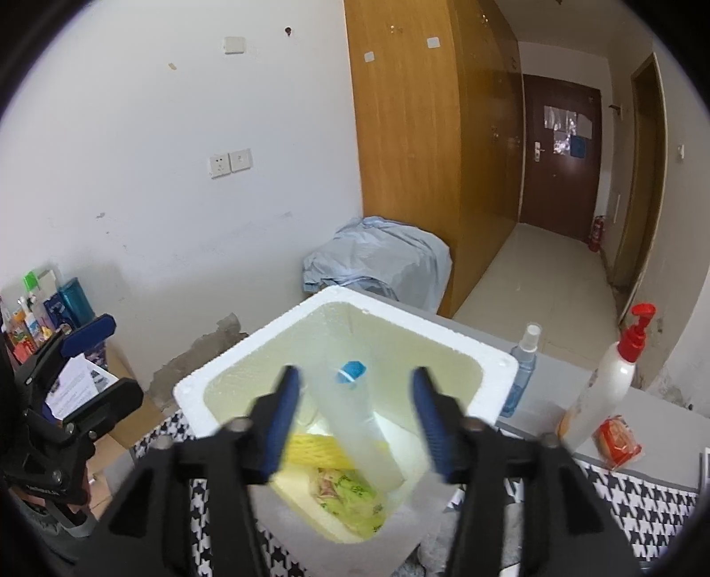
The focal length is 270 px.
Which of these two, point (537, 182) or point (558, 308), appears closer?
point (558, 308)

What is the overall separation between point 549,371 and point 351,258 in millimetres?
991

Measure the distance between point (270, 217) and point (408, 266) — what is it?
0.635 m

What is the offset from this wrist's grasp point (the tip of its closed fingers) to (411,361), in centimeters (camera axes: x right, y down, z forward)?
(4.3, 1.1, 8.1)

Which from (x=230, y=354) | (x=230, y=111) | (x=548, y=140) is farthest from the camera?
(x=548, y=140)

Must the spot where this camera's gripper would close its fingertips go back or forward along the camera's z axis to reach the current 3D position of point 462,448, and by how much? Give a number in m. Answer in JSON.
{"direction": "back", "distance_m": 0.061}

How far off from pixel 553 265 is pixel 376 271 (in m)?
2.046

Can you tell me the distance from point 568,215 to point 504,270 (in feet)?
5.652

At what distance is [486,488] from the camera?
4.8 centimetres

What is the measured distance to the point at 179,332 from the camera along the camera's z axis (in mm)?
924

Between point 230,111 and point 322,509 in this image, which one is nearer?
point 322,509

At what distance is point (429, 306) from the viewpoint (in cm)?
130.4

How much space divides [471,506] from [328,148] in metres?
1.410

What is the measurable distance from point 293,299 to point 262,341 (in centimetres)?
119.0

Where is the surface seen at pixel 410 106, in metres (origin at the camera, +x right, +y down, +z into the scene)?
(0.260, -0.926, 1.023)

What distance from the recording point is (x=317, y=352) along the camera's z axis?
0.240m

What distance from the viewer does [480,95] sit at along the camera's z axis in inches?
40.86

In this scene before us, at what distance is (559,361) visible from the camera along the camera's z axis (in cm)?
33.0

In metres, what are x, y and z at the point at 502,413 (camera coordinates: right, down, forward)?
(0.185, 0.140, 0.284)

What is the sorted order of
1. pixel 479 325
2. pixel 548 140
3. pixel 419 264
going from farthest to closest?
pixel 548 140 > pixel 479 325 > pixel 419 264

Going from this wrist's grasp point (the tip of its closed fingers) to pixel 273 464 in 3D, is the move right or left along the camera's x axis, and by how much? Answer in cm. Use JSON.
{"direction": "left", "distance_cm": 2.6}

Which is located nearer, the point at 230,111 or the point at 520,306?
the point at 230,111

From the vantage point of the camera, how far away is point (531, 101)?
207.7 centimetres

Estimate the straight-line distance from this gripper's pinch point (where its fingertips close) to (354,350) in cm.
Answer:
12.5

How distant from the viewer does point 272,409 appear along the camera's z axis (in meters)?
0.085

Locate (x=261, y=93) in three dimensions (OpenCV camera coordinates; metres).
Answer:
(-0.383, -0.849, 0.814)

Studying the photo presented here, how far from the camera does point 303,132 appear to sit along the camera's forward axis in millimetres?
1046
